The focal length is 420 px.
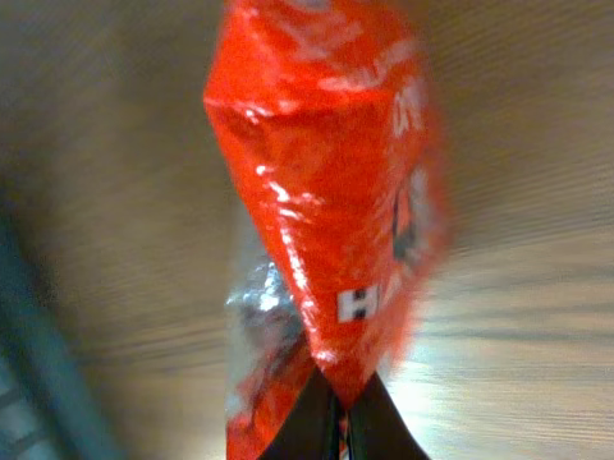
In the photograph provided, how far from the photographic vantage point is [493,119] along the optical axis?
0.123m

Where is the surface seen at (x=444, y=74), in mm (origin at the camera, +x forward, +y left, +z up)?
(128, -44, 49)

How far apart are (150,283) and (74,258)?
8.5cm

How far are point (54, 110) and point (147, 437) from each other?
0.838 feet

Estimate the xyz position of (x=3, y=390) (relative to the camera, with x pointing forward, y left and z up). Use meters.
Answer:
(0.329, 0.224, -0.119)

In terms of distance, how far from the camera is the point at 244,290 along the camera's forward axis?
0.217 m

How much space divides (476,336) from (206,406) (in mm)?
196

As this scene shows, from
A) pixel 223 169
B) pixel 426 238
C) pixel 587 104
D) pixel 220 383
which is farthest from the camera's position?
pixel 220 383

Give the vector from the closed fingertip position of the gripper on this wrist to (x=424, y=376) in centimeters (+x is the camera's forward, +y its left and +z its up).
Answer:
(7.5, -4.1, -2.7)

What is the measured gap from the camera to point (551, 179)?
0.119 m

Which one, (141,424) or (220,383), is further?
(141,424)

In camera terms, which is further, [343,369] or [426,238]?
[426,238]

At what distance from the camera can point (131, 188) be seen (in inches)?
9.66

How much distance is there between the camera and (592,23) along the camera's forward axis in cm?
10.2

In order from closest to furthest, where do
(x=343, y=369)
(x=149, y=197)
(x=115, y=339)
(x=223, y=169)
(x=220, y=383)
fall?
(x=343, y=369), (x=223, y=169), (x=149, y=197), (x=220, y=383), (x=115, y=339)

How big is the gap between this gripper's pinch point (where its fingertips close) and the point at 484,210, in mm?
76

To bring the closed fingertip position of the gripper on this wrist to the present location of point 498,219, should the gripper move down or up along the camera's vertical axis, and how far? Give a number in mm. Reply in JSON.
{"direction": "up", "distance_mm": 38}

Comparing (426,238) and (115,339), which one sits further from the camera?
(115,339)

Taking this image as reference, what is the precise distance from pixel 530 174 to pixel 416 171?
0.037m

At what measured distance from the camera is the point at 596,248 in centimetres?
11.7

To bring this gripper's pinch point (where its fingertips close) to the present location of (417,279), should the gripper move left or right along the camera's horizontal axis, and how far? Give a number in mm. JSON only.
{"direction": "right", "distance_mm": 34}

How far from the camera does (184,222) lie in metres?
0.228

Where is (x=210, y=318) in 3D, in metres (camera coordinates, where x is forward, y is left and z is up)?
(0.243, 0.054, -0.051)

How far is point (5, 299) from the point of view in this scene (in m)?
0.349

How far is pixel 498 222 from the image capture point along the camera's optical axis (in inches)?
5.21

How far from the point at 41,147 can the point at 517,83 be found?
0.958ft
